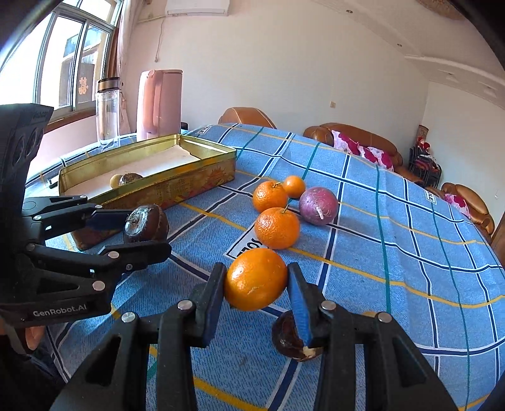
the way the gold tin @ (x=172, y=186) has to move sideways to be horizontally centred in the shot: right.
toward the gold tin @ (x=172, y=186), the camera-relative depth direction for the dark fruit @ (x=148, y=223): farther
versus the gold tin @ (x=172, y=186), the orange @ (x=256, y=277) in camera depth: closer
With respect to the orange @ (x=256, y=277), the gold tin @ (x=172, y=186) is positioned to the left in the frame.
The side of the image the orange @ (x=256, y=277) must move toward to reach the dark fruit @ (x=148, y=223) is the left.
